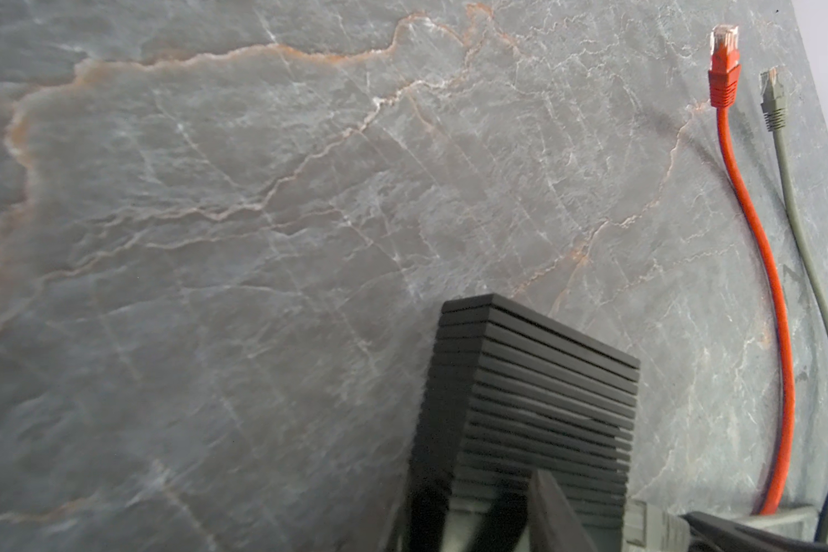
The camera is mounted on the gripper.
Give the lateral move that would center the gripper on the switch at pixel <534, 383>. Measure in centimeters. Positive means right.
2

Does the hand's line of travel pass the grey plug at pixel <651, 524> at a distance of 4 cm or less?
No

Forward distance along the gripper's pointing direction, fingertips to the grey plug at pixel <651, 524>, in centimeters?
2

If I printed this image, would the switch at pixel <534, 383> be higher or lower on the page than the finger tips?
Higher

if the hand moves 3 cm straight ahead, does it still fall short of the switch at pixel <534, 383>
No

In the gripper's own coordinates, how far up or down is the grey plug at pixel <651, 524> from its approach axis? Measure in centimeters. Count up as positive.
-4

